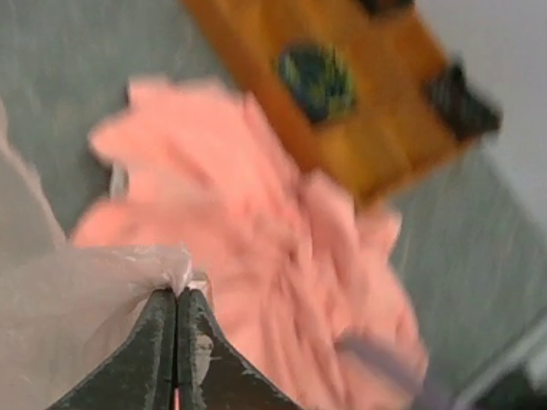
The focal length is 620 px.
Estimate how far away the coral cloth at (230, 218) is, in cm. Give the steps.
Real size ≈ 35.1 cm
Opposite edges: (100, 125), (426, 359)
Size in pixels = √((426 − 100)² + (359 − 125)²) = 401 px
Depth = focal length × real size ÷ size in pixels = 620 × 35.1 ÷ 401 = 54.3 cm
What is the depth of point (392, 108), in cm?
65.7
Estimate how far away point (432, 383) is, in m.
0.598
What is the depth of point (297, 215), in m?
0.577
